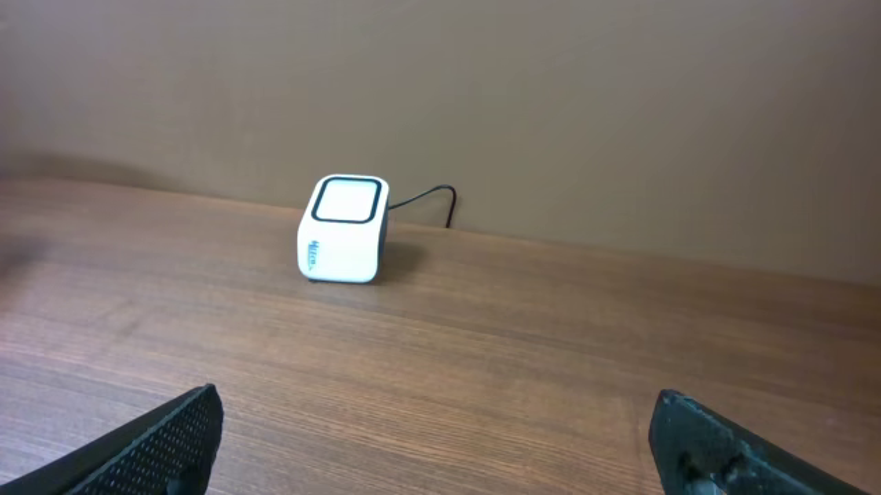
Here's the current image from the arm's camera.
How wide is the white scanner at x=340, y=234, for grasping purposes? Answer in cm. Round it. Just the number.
9

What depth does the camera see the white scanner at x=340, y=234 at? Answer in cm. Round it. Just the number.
48

